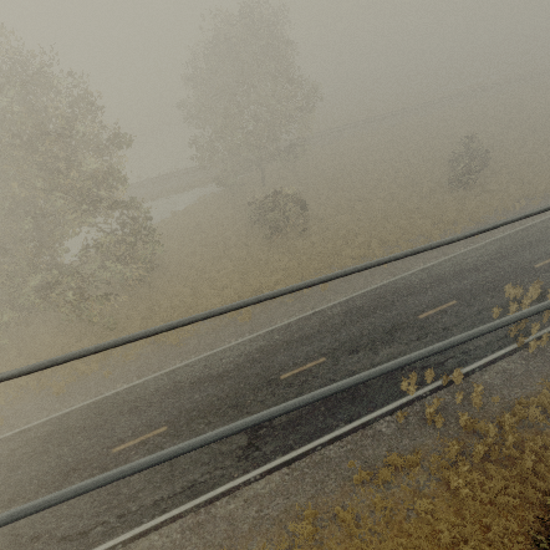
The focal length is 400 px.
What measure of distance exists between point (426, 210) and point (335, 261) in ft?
29.0

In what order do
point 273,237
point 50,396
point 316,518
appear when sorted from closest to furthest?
point 316,518
point 50,396
point 273,237

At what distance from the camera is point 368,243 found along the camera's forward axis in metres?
26.3

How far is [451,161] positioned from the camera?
3397cm

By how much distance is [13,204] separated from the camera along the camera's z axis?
20.3 meters

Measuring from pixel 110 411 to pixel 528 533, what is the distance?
16.2 metres

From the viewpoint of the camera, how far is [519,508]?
37.5 feet

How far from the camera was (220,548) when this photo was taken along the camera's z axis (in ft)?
38.4

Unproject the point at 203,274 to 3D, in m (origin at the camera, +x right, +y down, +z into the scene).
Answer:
(-4.81, 0.09, 27.08)

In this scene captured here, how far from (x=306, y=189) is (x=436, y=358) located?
23.0m

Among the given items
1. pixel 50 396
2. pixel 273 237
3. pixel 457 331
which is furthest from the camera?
pixel 273 237

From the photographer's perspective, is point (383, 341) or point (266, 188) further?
point (266, 188)

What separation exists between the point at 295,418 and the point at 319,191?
24.5m

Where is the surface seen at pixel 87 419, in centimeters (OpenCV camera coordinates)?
(-822, 642, 1701)

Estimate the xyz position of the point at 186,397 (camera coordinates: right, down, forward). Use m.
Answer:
(-3.92, 5.46, 17.12)

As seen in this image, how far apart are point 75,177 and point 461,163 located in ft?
84.7

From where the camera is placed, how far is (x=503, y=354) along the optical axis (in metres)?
16.4

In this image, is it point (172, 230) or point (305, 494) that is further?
point (172, 230)

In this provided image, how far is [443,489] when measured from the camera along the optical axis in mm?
12171

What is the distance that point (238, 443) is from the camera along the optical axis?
14651mm

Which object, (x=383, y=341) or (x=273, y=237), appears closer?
(x=383, y=341)

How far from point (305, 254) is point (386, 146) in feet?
73.4
